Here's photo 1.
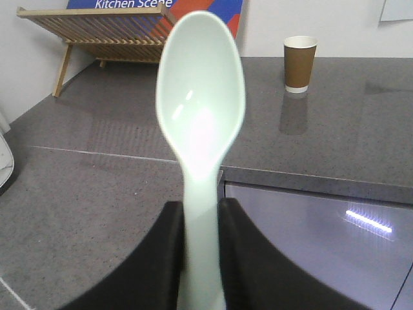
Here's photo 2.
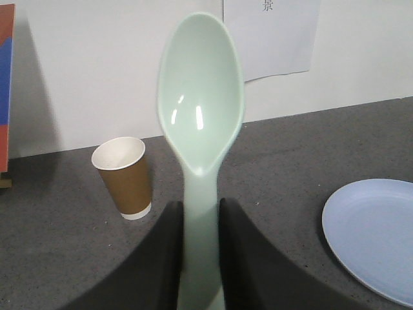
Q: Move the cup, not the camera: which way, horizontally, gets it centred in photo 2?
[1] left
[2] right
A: [2]
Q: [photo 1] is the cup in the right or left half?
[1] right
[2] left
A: [1]
